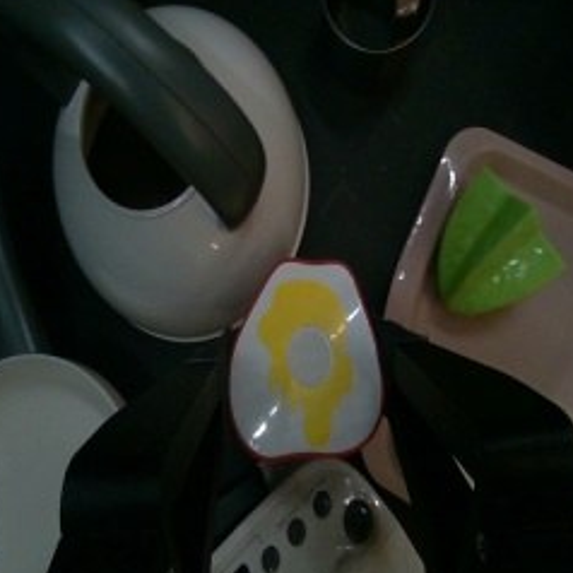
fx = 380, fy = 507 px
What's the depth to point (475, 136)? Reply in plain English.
Point (475, 136) appears at a camera distance of 25.4cm.
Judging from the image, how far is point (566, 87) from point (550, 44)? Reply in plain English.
The Euclidean distance from point (566, 87) to point (550, 44) measures 2.8cm.
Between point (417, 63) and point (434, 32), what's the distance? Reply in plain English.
distance from point (417, 63) to point (434, 32) is roughly 2.4cm
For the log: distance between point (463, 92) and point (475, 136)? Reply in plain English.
The real-world distance between point (463, 92) and point (475, 136) is approximately 3.9cm.
